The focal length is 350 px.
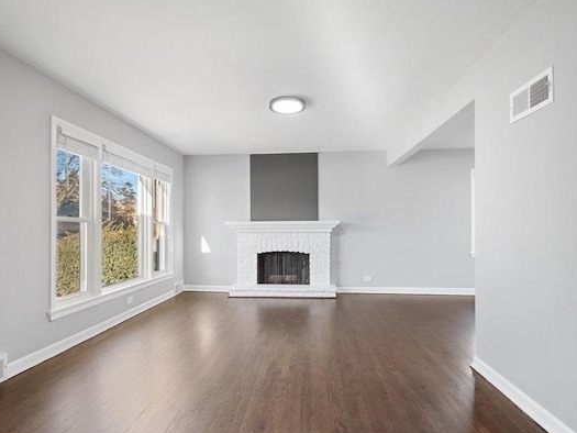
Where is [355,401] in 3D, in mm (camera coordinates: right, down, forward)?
(451, 1254, 2341)

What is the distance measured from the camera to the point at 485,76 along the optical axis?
282 cm

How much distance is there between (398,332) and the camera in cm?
397

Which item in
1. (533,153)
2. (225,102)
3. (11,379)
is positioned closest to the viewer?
(533,153)

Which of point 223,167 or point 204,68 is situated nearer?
point 204,68

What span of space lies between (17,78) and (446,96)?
3.91 m

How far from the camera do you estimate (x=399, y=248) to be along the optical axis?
6.31 metres

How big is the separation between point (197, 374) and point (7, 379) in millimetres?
1451

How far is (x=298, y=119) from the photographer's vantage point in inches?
178

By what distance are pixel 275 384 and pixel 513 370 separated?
65.3 inches

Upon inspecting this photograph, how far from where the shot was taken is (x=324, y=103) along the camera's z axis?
3.93m

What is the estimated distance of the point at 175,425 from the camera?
2.03m

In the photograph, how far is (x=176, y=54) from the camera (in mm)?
2769

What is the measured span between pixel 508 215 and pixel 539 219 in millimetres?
347

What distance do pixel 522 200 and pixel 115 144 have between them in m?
4.22

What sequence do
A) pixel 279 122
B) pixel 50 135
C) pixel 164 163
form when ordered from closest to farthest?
pixel 50 135 < pixel 279 122 < pixel 164 163

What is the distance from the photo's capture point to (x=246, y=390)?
8.18 feet

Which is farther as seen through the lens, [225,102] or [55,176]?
[225,102]

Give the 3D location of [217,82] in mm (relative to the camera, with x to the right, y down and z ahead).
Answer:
(-683, -1269, 3322)

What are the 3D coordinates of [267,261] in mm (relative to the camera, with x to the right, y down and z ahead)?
(-399, 842, 6526)

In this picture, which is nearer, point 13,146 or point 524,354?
point 524,354

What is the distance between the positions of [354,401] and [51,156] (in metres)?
3.31

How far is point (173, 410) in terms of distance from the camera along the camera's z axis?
2204 millimetres
